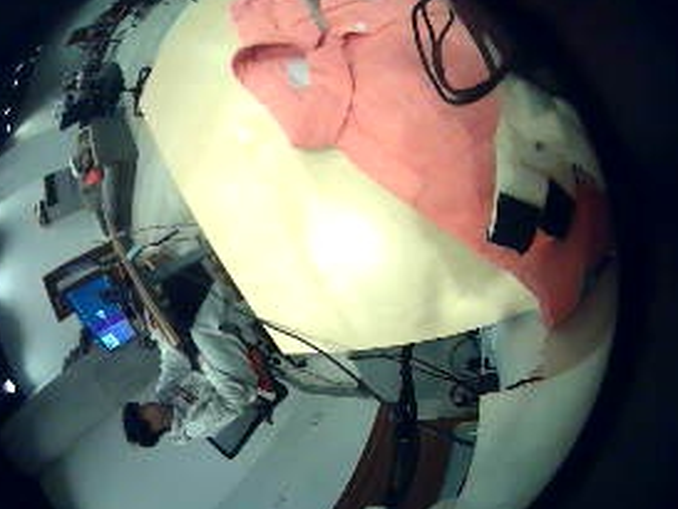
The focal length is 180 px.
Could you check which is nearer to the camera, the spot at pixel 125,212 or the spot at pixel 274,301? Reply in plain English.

Between the spot at pixel 125,212 and the spot at pixel 274,301, the lens is nearest to the spot at pixel 274,301.

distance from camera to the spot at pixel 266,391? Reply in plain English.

Measured from the camera, the spot at pixel 266,391 is 40 in away.

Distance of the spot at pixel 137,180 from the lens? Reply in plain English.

The depth of the spot at pixel 137,180 is 60 in.

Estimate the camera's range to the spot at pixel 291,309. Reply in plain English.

Seen from the camera, the spot at pixel 291,309 lies at a depth of 12 in.

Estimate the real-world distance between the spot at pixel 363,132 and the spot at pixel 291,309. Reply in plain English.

Going straight from the spot at pixel 363,132 to the spot at pixel 291,309 covers 11 in.

